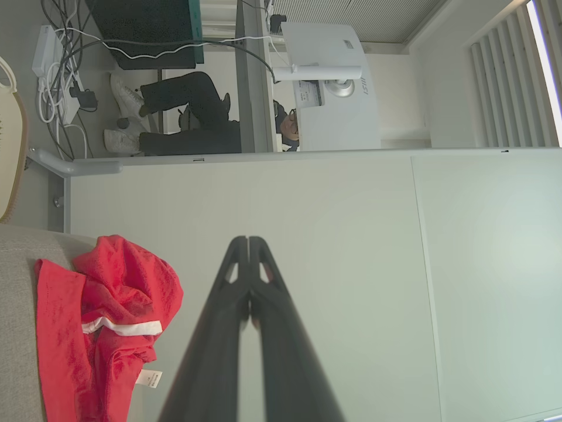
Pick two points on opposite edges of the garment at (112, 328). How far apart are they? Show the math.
Physical size ~ 14.6 cm
Opposite edges: (36, 330), (165, 327)
Size in the image = sqrt((165 - 36)**2 + (330 - 327)**2) = 129 px
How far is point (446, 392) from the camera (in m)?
0.926
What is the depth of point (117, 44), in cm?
131.2
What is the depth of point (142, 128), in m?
1.732
